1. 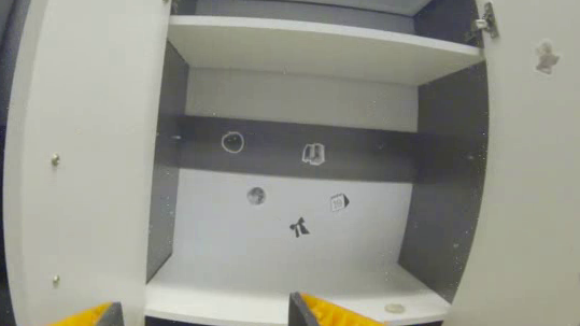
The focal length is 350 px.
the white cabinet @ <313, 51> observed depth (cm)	53.6
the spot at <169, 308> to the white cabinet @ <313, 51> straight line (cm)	50.6
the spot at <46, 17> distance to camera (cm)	15.3
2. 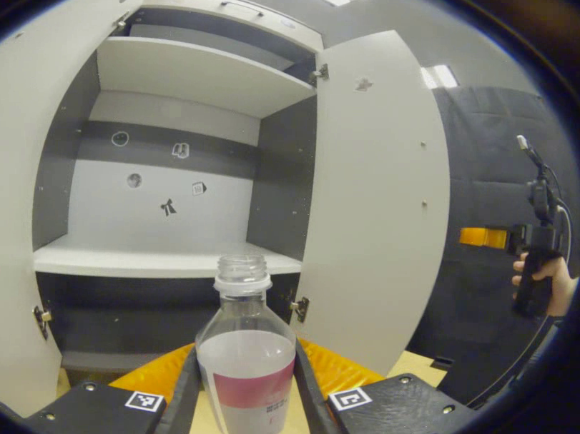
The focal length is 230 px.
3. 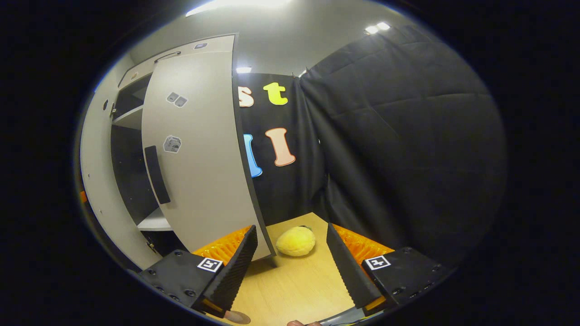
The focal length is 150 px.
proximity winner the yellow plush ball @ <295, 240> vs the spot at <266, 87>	yellow plush ball @ <295, 240>
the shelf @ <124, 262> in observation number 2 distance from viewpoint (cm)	27.5
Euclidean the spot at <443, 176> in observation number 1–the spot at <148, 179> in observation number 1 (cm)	51.0
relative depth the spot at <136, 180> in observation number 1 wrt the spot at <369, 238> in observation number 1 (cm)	-37.3
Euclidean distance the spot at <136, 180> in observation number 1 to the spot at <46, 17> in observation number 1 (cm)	24.5
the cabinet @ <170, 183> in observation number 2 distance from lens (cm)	52.8
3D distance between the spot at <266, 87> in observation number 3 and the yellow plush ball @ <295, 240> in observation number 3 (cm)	123.2
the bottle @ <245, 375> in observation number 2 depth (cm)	9.2
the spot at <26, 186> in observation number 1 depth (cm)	16.1
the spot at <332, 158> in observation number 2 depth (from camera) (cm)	43.5
